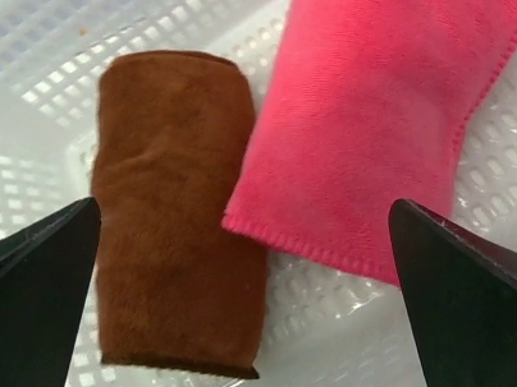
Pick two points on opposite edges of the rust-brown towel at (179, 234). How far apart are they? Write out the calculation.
Physical span: about 15.4 cm
Edge pixels: (172, 51), (185, 370)
Span in the image = sqrt((185 - 172)^2 + (370 - 51)^2) = 319 px
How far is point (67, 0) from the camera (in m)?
0.287
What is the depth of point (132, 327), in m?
0.209
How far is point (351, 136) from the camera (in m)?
0.198
